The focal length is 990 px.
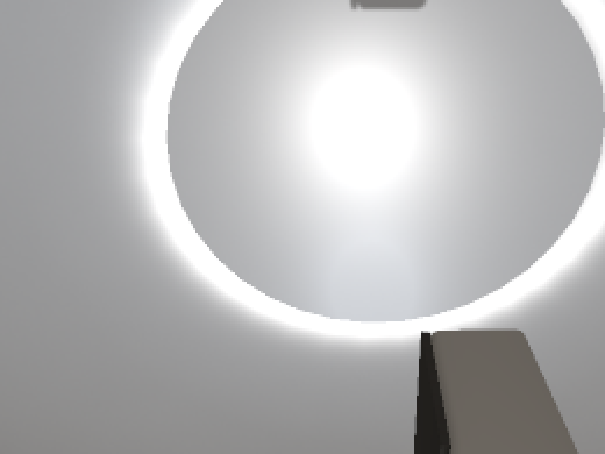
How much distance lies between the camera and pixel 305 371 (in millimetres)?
185

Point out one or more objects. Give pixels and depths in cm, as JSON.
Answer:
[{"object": "bowl", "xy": [375, 103], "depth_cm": 15.8}]

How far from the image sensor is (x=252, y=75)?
15.5 centimetres

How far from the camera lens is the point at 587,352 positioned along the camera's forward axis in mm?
178

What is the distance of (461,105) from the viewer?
0.16 metres
